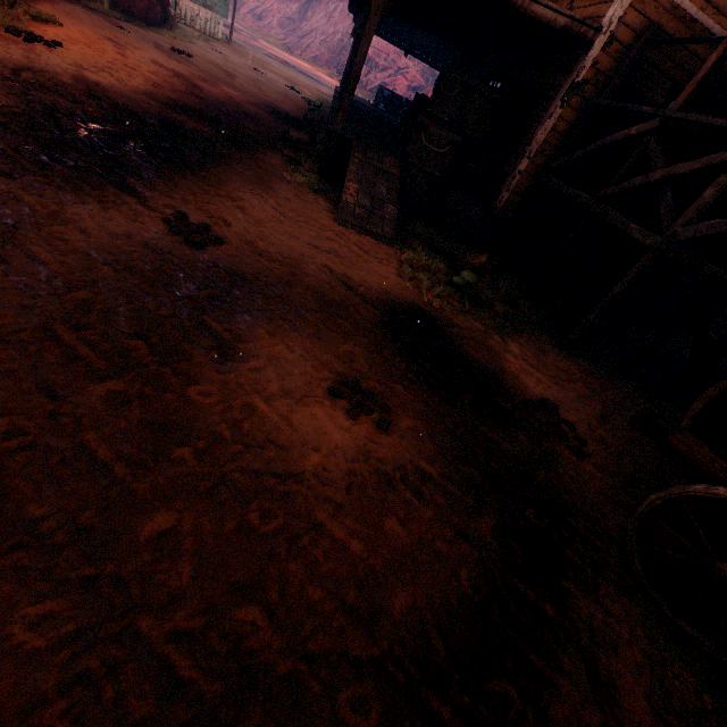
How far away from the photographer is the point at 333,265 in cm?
492

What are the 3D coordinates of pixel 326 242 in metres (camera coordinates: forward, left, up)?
(5.48, 0.56, 1.82)

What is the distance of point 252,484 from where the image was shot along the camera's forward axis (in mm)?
2238

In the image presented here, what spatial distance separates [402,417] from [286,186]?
5.30 metres

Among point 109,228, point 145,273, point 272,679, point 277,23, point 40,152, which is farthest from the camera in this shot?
point 277,23

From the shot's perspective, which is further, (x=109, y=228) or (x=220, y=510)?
(x=109, y=228)

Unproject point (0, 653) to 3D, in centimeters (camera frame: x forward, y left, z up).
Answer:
(137, 136, -109)

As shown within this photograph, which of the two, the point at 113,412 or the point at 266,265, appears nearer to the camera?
the point at 113,412

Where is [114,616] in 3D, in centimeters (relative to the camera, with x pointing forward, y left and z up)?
(156, 107, -109)

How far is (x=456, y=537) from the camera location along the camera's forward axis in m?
2.54

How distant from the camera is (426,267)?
6336 millimetres

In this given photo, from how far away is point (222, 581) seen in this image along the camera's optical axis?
1811 millimetres

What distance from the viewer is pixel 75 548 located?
1677mm

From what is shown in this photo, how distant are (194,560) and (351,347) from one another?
7.64 ft

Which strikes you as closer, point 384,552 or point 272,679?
point 272,679

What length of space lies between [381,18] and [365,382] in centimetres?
1833

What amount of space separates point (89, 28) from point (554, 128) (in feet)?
39.6

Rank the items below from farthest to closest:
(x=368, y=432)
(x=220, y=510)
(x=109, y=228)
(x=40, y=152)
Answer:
(x=40, y=152)
(x=109, y=228)
(x=368, y=432)
(x=220, y=510)

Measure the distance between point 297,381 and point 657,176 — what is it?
19.4ft

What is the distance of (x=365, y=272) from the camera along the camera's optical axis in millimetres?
5211

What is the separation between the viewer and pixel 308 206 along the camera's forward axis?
634 centimetres

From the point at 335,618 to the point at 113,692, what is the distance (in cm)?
95

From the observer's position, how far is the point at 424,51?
17.0 metres
